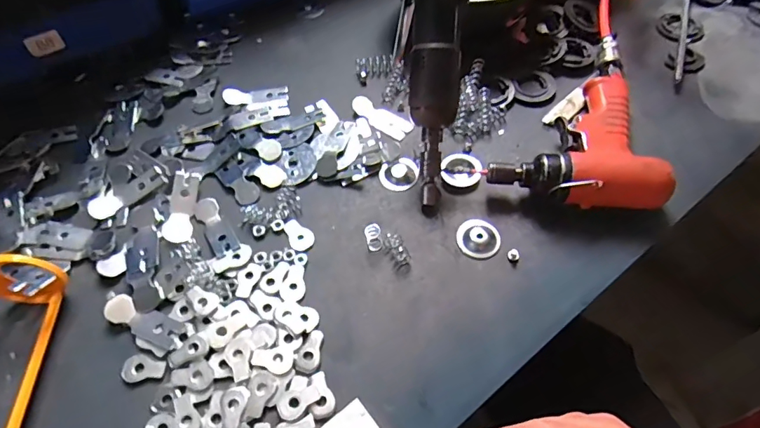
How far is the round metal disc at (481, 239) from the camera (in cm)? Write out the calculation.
Edges: (455, 239), (501, 239)
Physical size ≈ 3.6 cm
Size in the image = 501 - 455 = 46 px
Focal length ≈ 470 px
Distance = focal length * physical size / size in the image = 470 * 3.6 / 46 = 36.8 cm
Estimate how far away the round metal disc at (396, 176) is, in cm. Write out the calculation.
Edges: (378, 174), (419, 174)
Physical size ≈ 3.7 cm
Size in the image = 419 - 378 = 41 px
Distance = focal length * physical size / size in the image = 470 * 3.7 / 41 = 42.4 cm
